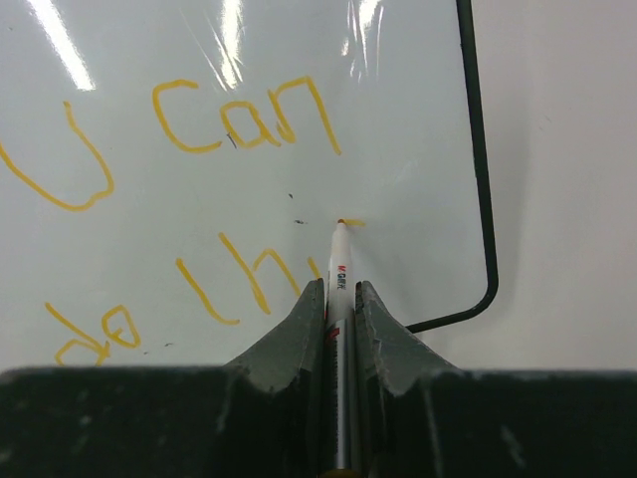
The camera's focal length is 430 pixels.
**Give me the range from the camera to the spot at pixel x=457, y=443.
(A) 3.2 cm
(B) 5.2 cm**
(A)

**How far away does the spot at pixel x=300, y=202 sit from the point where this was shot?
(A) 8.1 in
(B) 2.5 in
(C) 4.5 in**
(A)

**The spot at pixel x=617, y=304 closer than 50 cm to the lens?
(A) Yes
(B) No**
(A)

